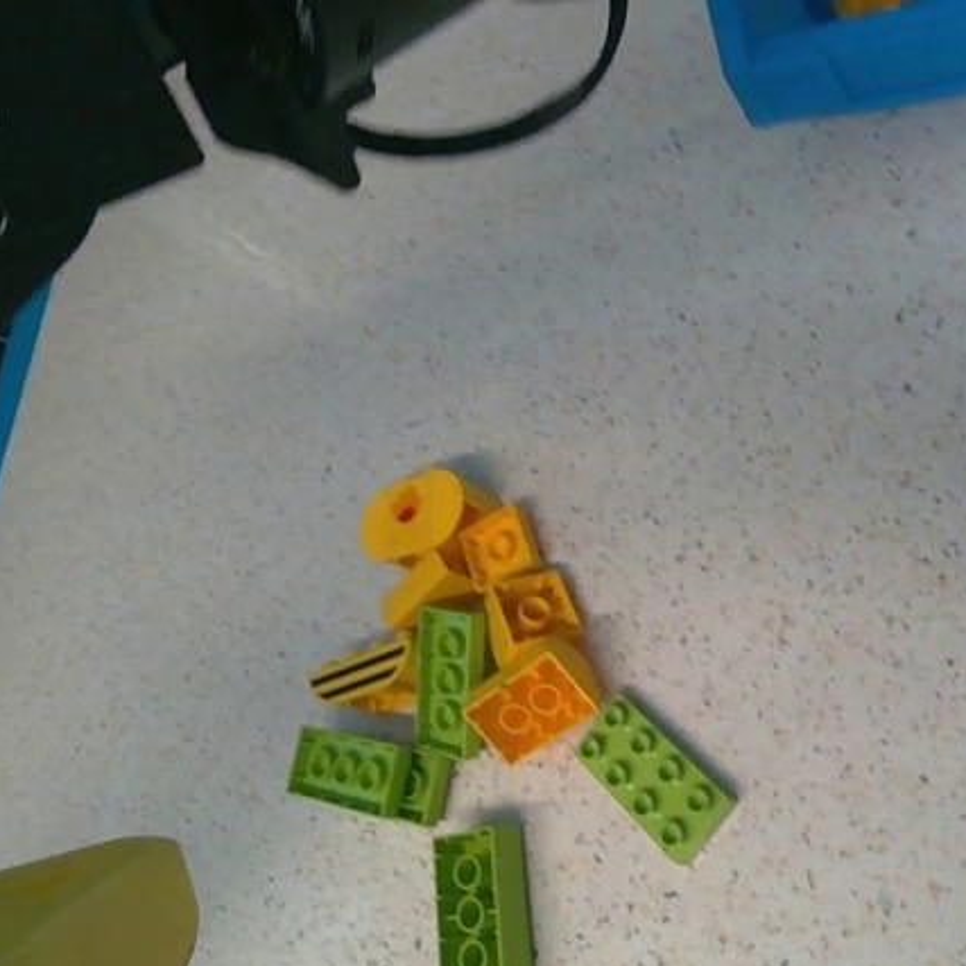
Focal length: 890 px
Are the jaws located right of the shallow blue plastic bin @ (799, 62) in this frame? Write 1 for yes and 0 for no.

0

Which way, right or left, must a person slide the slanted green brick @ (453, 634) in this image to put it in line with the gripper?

right

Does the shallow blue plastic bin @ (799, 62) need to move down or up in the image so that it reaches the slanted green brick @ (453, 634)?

down

